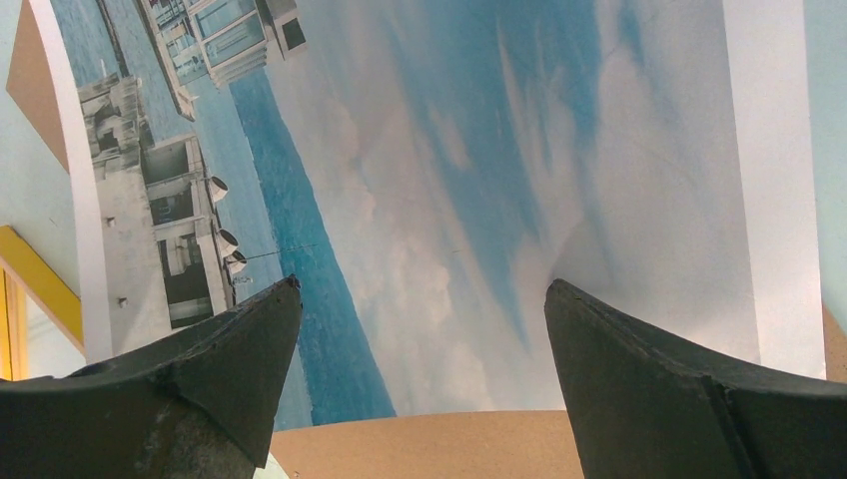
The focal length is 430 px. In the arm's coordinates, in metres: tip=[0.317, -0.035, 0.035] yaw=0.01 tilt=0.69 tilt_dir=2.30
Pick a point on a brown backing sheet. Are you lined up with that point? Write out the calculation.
Brown backing sheet: at (429, 445)
Spot straight below the gripper: (449, 264)
Error right in the image ≈ -0.009 m
Error up in the image ≈ -0.101 m
Image right, in the arm's axes = (cos(yaw), sin(yaw)) = (cos(0.01), sin(0.01)) = (1.000, 0.010)
Image up, in the arm's axes = (-sin(yaw), cos(yaw)) = (-0.010, 1.000)
Move = error right × image right + error up × image up = -0.009 × (1.000, 0.010) + (-0.101) × (-0.010, 1.000) = (-0.008, -0.101) m
Goal = tip + move = (0.317, -0.035) + (-0.008, -0.101) = (0.309, -0.136) m
Distance to move = √((-0.008)² + (-0.101)²) = 0.101 m
Lined up (within 0.02 m)? 0.101 ≥ 0.02, so no
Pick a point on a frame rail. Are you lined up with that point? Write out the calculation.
Frame rail: at (35, 280)
Spot straight below the gripper: (449, 264)
Error right in the image ≈ -0.374 m
Error up in the image ≈ -0.095 m
Image right, in the arm's axes = (cos(yaw), sin(yaw)) = (cos(0.01), sin(0.01)) = (1.000, 0.010)
Image up, in the arm's axes = (-sin(yaw), cos(yaw)) = (-0.010, 1.000)
Move = error right × image right + error up × image up = -0.374 × (1.000, 0.010) + (-0.095) × (-0.010, 1.000) = (-0.373, -0.099) m
Goal = tip + move = (0.317, -0.035) + (-0.373, -0.099) = (-0.056, -0.134) m
Distance to move = √((-0.373)² + (-0.099)²) = 0.386 m
Lined up (within 0.02 m)? 0.386 ≥ 0.02, so no
